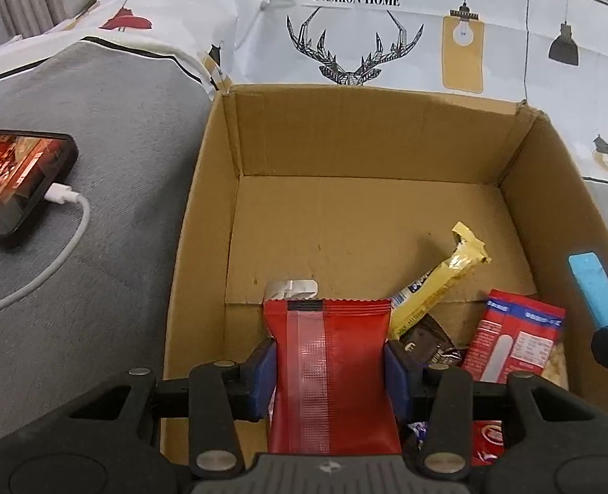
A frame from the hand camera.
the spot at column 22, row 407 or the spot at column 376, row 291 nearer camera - the spot at column 22, row 407
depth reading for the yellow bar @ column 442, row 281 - 0.267 m
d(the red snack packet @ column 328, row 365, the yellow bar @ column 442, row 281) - 0.154 m
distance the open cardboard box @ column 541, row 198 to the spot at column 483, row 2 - 0.321 m
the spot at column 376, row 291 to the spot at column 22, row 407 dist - 0.259 m
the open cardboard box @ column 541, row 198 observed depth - 0.295 m
